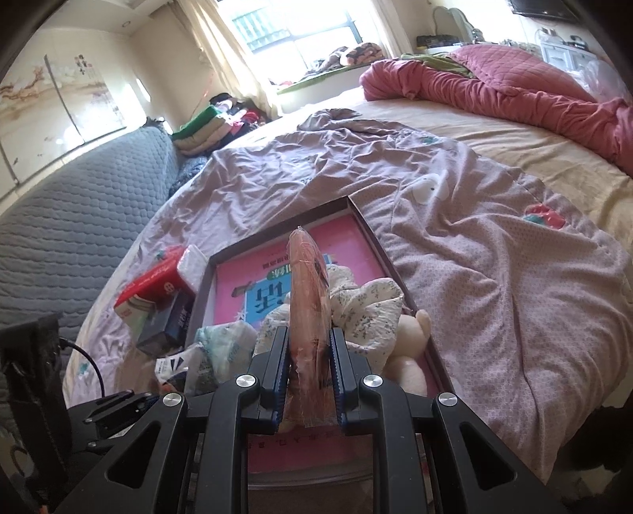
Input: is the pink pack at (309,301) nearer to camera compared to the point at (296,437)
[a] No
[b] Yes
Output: b
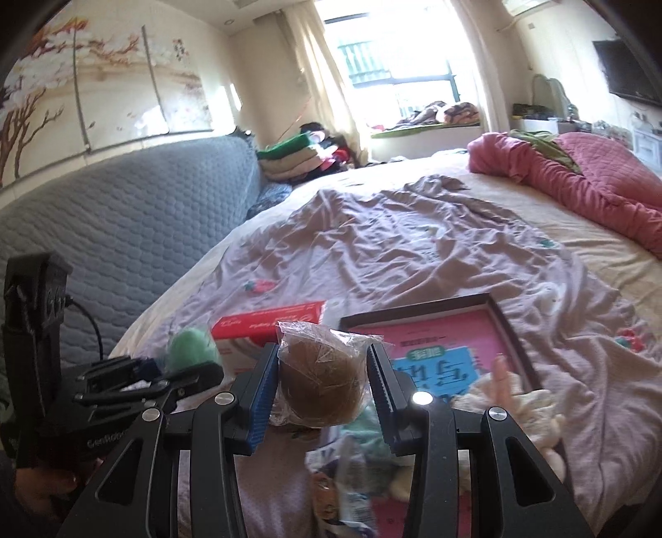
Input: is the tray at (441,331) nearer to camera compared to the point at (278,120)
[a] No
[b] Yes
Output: b
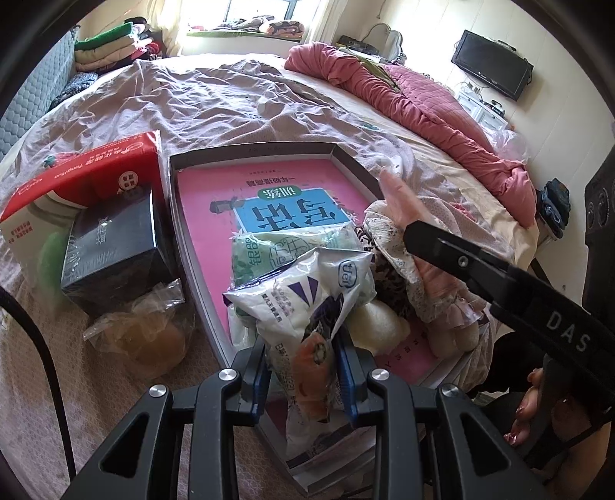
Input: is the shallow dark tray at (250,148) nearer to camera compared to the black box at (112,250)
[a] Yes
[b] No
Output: b
